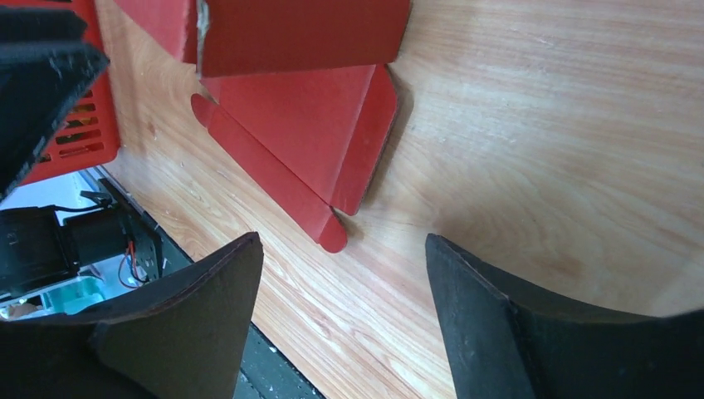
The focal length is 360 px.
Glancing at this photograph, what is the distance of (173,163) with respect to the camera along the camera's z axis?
32.4 centimetres

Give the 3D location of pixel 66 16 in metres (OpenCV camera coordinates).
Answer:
(-0.147, -0.094, 0.184)

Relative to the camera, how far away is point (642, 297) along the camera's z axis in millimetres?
105

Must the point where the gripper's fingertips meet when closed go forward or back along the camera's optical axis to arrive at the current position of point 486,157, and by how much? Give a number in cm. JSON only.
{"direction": "back", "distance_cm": 2.3}

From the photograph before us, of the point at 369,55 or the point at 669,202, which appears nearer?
the point at 669,202

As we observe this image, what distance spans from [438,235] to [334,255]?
7.3 cm

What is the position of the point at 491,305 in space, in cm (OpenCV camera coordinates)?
(3.5, 2.6, 8.6)

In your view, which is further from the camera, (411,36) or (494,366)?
(411,36)

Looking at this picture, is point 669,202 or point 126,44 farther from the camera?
point 126,44

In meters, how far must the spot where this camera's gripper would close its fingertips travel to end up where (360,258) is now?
0.040

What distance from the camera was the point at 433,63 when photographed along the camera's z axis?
0.430ft

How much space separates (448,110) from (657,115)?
60mm

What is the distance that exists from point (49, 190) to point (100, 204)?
0.898ft

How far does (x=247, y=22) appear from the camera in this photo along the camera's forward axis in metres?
0.090

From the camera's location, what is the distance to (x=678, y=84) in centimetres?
8.8

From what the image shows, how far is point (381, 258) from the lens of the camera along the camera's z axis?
0.574ft

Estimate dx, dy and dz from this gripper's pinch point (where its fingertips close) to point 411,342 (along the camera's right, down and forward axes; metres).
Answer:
(0.037, 0.053, 0.026)

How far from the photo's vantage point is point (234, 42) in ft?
0.294

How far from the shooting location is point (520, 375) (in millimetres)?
72

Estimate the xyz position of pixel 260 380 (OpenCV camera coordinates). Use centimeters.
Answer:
(-7.7, 15.9, 30.9)

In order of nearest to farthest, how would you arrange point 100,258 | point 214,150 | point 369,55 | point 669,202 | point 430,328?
1. point 669,202
2. point 369,55
3. point 430,328
4. point 214,150
5. point 100,258

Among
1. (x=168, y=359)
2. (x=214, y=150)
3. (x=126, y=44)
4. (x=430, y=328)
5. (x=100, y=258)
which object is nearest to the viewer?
(x=168, y=359)

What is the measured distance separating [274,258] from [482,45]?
0.183 meters

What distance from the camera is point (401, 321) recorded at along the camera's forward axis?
0.176m

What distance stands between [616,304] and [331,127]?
129mm

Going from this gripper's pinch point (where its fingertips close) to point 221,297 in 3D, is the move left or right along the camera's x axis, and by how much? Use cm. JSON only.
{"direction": "left", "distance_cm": 3.0}

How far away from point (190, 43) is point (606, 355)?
0.101 meters
